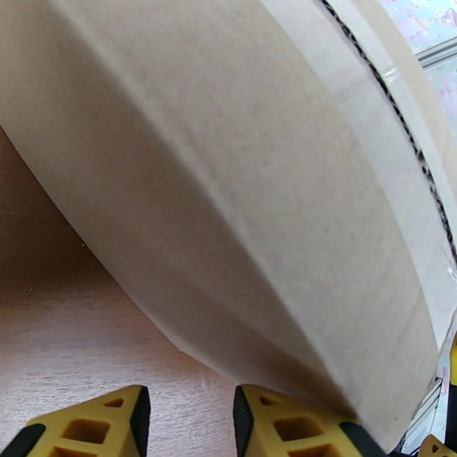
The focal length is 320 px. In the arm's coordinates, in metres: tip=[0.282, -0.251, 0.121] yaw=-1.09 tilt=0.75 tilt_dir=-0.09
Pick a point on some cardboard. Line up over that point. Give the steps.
Cardboard: at (222, 145)
Going straight down, the gripper lands at: (115, 334)
Error right in the picture: about -0.022 m, after correcting for the viewing angle (in raw pixels, the point is right of the landing spot)
Error up in the picture: about 0.055 m
Picture right, in the arm's axes = (cos(yaw), sin(yaw)) = (cos(-1.09), sin(-1.09)) = (0.462, -0.887)
Picture up, in the arm's axes = (-sin(yaw), cos(yaw)) = (0.887, 0.462)
Move = error right * picture right + error up * picture up = -0.022 * (0.462, -0.887) + 0.055 * (0.887, 0.462) = (0.039, 0.045) m
New position = tip + move = (0.282, -0.251) + (0.039, 0.045) = (0.321, -0.206) m
Distance to move = sqrt(0.039^2 + 0.045^2) = 0.060 m
Lined up to begin with (within 0.02 m)? 0.060 >= 0.02, so no
